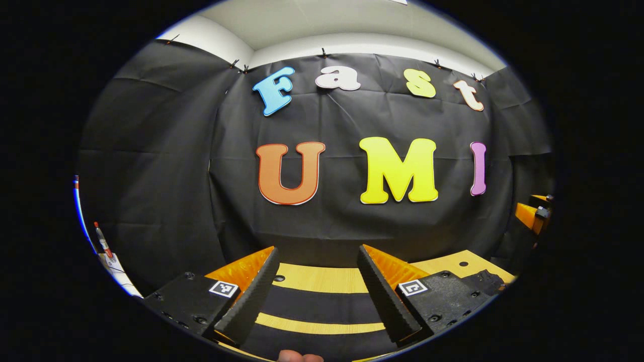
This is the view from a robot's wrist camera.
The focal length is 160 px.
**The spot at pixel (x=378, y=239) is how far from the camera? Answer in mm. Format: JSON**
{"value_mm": 586}

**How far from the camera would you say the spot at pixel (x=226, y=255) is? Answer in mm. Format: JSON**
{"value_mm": 651}

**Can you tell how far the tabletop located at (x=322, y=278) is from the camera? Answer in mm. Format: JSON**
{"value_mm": 527}

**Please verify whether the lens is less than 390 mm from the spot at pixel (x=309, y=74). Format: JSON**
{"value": false}

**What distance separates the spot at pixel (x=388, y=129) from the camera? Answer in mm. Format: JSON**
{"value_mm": 591}

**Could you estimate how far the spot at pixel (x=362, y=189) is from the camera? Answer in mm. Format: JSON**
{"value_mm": 601}

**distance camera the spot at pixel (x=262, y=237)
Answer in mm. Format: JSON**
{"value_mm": 649}

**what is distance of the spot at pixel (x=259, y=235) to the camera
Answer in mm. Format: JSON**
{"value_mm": 651}

